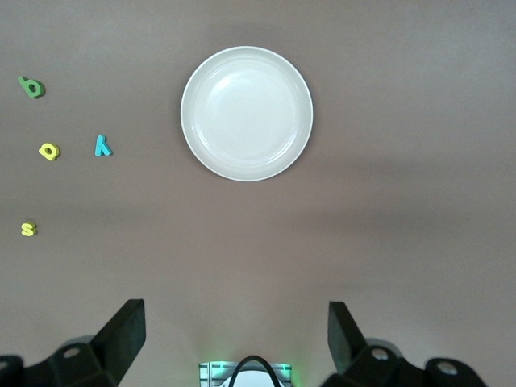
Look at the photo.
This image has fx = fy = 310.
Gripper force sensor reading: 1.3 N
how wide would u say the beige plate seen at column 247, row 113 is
7.8 inches

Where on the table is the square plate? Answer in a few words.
The plate is round, near the top middle.

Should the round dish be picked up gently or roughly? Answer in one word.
Gently

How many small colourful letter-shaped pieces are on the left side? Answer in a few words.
Four pieces

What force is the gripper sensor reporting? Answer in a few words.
1.3 N

